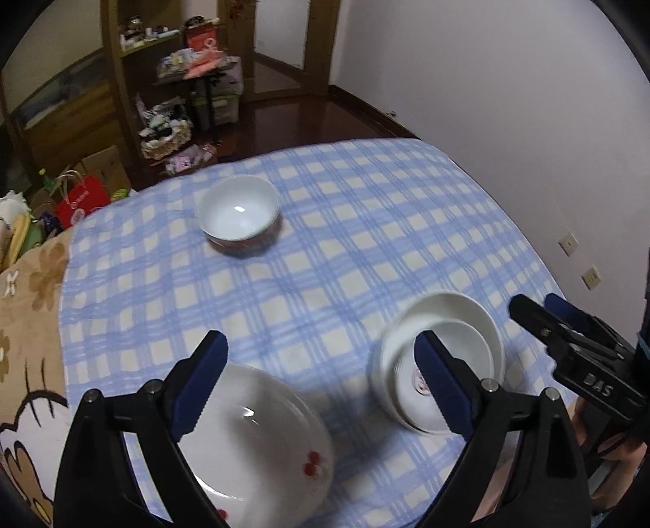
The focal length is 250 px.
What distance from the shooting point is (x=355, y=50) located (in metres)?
1.362

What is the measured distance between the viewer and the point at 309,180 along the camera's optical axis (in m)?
0.396

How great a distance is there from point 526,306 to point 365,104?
189.9 cm

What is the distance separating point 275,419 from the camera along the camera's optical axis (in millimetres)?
205

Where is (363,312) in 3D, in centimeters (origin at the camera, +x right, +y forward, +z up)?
(4.7, 28.0, -5.5)

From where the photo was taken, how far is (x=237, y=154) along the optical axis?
1.177m

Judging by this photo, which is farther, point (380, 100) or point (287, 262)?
point (380, 100)

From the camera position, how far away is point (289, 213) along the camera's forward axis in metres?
0.354

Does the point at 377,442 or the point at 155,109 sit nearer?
the point at 377,442

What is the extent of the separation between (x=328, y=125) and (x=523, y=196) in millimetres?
1257

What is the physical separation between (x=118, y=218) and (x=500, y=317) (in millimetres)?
640

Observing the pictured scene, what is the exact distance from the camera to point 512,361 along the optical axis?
0.254 metres

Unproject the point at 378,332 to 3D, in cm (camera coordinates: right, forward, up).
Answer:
(6.4, 26.9, -7.6)

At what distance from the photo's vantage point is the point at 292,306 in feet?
0.902

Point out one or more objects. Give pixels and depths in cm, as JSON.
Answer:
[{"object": "cherry-printed plate", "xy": [260, 439], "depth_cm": 19.6}, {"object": "red-sided bowl", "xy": [240, 219], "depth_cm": 34.1}]

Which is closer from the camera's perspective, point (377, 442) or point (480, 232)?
point (377, 442)

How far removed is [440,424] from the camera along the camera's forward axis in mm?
206

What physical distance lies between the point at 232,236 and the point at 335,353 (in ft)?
0.668
